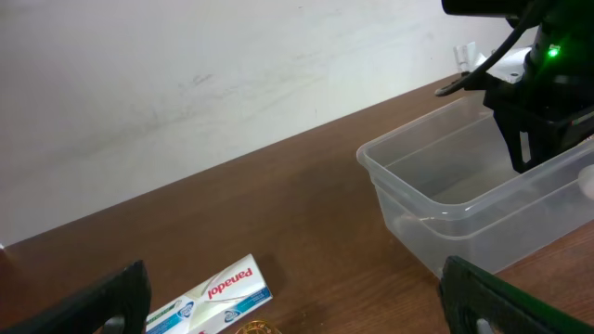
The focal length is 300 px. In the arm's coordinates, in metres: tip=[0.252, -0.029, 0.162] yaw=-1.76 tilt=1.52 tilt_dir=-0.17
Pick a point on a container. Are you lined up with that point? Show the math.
Container: at (481, 212)
Going straight down, the gripper lands: below the picture
Error right in the picture ~ 0.104 m
Error up in the picture ~ 0.095 m
Picture right, in the arm's axes = (cos(yaw), sin(yaw)) = (cos(-1.76), sin(-1.76)) = (-0.188, -0.982)
Picture up, in the arm's axes = (-sin(yaw), cos(yaw)) = (0.982, -0.188)
Move = error right * picture right + error up * picture up = 0.104 * (-0.188, -0.982) + 0.095 * (0.982, -0.188) = (0.074, -0.120) m
Goal = tip + move = (0.252, -0.029) + (0.074, -0.120) = (0.326, -0.149) m
Length of the move = sqrt(0.074**2 + (-0.120)**2) = 0.141 m
Lined up (within 0.02 m)? 0.141 >= 0.02, so no
